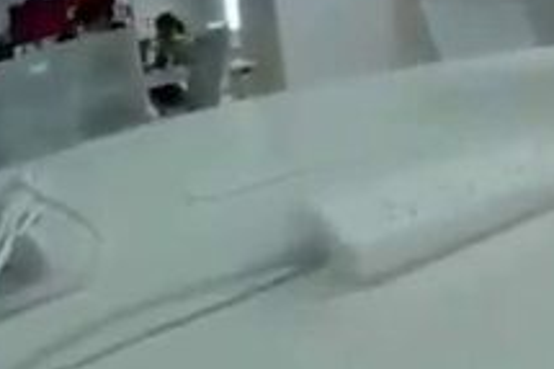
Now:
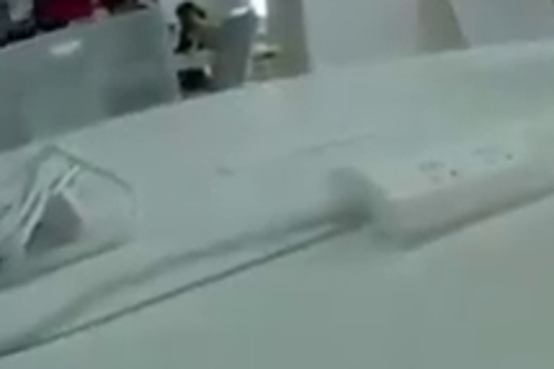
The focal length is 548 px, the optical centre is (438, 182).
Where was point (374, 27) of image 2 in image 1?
[349, 39]
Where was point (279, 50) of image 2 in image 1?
[255, 65]
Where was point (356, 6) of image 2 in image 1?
[331, 18]
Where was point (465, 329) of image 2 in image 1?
out of view
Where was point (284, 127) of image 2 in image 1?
[255, 152]
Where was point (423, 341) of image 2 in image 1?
out of view
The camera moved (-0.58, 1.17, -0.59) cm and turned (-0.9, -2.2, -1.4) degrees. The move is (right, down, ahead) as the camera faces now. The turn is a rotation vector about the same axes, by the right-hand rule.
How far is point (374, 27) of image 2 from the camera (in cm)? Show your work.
Same point in image 1: (349, 39)
Lens distortion: small
Corrected for the turn = (349, 39) rotated by (0.9, 2.2, 1.4) degrees = (374, 29)
Shift in y = 29 - 27 = 2 px, too small to triangulate
Estimated depth: about 283.3 cm
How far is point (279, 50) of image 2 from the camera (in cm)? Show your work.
Same point in image 1: (255, 65)
Lens distortion: too large to triangulate
Estimated depth: about 290.5 cm
